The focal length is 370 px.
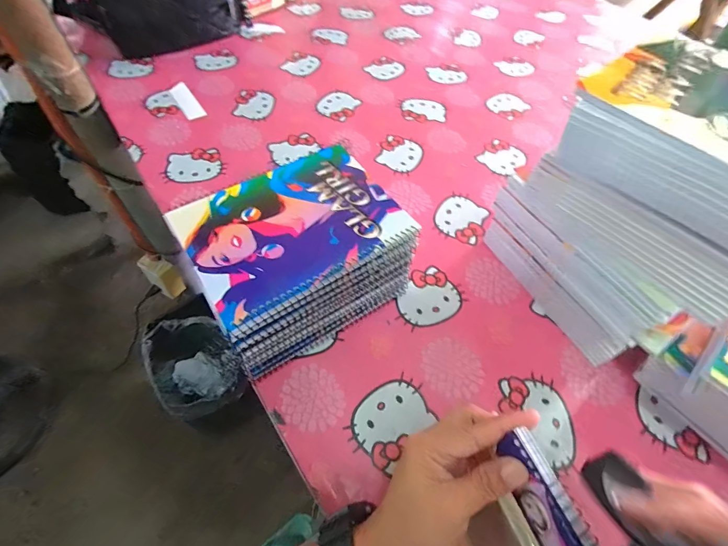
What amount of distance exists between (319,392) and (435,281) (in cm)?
19.4

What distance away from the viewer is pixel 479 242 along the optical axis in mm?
495

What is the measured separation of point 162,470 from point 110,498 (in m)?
0.146

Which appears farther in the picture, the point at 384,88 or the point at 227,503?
the point at 227,503

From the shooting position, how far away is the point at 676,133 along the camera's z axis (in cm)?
26.3

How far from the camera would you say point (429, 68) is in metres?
0.739

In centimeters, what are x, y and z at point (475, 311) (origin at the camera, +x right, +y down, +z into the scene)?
(13.3, 4.6, 43.6)

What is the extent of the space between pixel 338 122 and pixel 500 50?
1.436 feet

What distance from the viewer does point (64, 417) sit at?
3.981 feet

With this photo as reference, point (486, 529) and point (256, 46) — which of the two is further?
point (256, 46)

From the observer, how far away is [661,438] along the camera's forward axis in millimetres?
367

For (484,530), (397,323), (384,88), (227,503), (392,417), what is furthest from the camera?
(227,503)

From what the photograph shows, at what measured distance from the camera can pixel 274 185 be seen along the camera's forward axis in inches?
14.69

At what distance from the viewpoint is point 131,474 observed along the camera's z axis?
1.099 metres

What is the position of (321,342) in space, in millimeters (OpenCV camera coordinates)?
(-47, 77, 402)

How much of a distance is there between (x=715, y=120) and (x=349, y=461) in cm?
40.7

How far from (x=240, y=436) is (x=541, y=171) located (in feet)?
3.808

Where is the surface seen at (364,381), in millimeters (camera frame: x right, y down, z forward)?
(1, 113, 383)

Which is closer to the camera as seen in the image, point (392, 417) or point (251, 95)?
point (392, 417)

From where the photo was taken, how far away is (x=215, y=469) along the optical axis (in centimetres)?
112.4

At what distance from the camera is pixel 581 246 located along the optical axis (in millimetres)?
362

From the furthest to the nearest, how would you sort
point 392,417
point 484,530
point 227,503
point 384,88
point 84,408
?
point 84,408 > point 227,503 > point 384,88 > point 392,417 > point 484,530

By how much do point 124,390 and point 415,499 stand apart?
1359 millimetres
